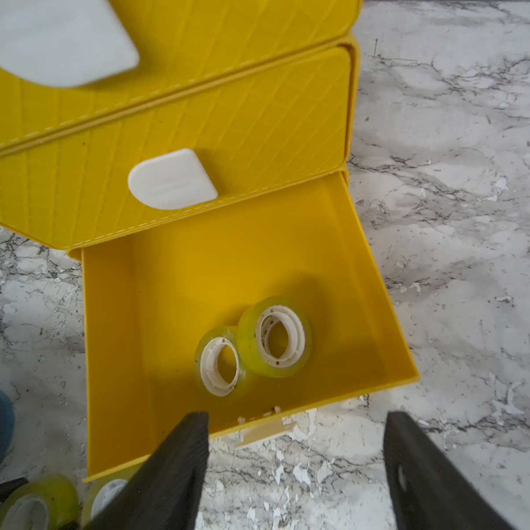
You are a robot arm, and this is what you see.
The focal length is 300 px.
- 0.02 m of clearance, enough for the glossy yellow-green tape roll @ (266, 359)? Yes or no?
= no
